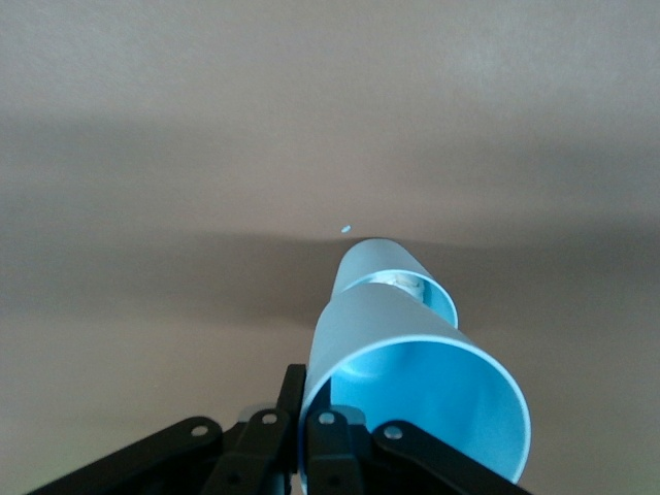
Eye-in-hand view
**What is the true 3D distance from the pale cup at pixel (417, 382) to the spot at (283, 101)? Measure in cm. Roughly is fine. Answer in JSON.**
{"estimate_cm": 19}

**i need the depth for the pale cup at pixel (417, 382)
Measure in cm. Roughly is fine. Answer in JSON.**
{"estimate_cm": 20}

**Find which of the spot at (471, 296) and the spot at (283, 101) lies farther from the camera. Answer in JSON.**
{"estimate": "spot at (471, 296)"}

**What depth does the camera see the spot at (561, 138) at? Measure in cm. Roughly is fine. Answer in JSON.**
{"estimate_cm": 27}

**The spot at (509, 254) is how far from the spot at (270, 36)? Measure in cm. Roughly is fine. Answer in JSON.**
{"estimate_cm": 23}

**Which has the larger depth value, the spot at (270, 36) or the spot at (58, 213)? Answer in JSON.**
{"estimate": "spot at (58, 213)"}

